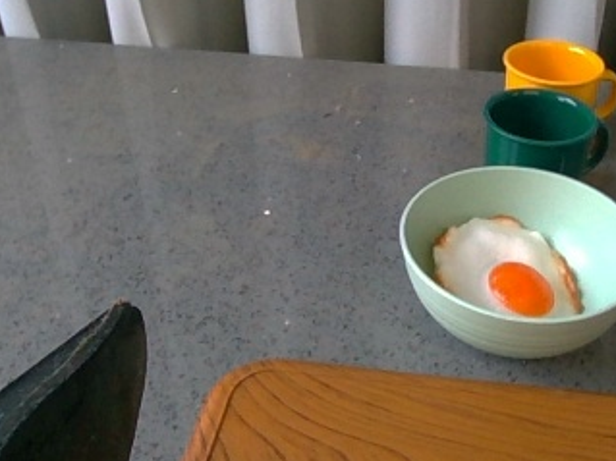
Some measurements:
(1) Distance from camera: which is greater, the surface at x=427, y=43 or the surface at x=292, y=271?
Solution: The surface at x=427, y=43.
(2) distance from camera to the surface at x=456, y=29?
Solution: Roughly 26.2 in.
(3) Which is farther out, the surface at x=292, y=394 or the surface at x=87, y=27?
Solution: The surface at x=87, y=27.
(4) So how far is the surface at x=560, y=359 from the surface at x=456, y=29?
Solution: Roughly 14.2 in.
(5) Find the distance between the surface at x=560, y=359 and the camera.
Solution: Roughly 15.8 in.
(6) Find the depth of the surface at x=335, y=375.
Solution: Roughly 15.3 in.
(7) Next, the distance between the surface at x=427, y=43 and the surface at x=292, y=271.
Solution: Roughly 12.3 in.
